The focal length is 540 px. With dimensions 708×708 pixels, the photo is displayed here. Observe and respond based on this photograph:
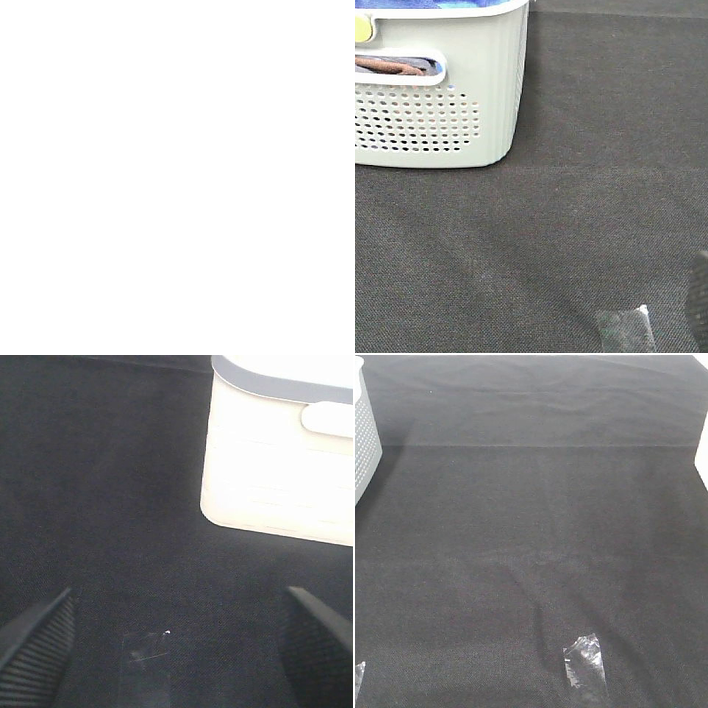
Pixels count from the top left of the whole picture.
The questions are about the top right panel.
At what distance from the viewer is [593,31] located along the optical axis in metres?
0.68

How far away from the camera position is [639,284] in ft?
1.43

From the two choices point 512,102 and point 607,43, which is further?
point 607,43

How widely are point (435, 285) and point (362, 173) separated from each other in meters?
0.14

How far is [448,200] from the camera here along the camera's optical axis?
485 mm

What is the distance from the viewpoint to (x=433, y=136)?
0.47 metres

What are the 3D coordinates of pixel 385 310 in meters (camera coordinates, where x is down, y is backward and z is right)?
(0.101, -0.407, -0.111)

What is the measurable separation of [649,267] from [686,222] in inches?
2.47

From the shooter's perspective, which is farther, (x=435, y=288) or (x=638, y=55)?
(x=638, y=55)

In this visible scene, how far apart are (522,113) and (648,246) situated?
0.20m

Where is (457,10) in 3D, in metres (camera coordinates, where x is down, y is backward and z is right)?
(-0.112, -0.366, -0.050)

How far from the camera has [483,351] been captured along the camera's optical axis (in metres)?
0.39

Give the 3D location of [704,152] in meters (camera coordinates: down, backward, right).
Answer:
(-0.023, -0.543, 0.172)

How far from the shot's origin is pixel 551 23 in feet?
2.27

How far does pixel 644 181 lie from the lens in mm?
513

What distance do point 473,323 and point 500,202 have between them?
121mm

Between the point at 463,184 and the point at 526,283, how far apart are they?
0.397 feet

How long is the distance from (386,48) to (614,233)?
0.787ft

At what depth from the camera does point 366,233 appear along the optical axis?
0.46m

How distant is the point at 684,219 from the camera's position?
1.584 ft

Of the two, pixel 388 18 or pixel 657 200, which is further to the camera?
pixel 657 200
